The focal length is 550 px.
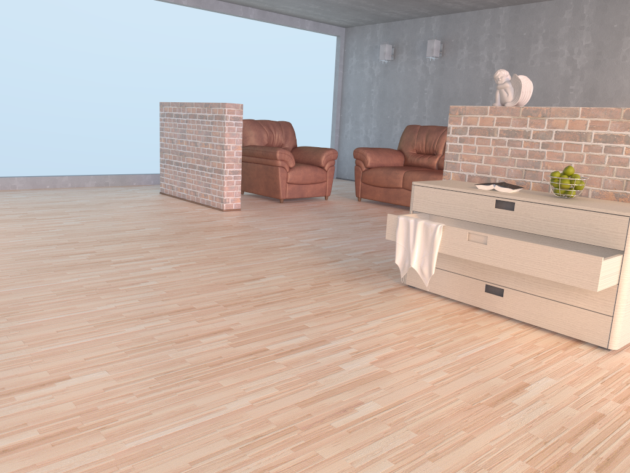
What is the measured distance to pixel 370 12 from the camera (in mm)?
7604

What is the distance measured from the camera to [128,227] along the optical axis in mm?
4439

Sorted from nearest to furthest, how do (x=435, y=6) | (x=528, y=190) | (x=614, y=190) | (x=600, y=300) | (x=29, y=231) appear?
(x=600, y=300) < (x=614, y=190) < (x=528, y=190) < (x=29, y=231) < (x=435, y=6)

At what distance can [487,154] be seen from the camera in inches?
126

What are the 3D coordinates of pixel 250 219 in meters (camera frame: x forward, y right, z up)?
(5.09, -0.60, 0.16)

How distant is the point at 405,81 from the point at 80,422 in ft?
24.3

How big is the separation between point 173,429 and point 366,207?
191 inches

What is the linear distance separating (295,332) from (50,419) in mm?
1057

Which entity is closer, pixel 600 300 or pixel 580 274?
pixel 580 274

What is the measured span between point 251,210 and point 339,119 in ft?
13.8

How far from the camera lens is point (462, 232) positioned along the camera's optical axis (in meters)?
2.61

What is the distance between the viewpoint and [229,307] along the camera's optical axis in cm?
268

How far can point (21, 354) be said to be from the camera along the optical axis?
205 centimetres

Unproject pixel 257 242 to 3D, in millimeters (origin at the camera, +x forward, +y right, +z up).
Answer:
(4129, -435, -49)

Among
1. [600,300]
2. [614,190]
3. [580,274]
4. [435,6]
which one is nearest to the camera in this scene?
[580,274]

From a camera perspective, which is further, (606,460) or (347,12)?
(347,12)

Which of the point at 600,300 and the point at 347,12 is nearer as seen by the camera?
the point at 600,300

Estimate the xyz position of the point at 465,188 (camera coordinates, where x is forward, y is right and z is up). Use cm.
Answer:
(288, 80, 26)

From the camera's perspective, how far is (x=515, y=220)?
262cm

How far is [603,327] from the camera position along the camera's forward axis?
236 centimetres

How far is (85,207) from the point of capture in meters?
5.25

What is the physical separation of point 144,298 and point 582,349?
206 cm

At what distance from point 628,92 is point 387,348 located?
5.18 meters
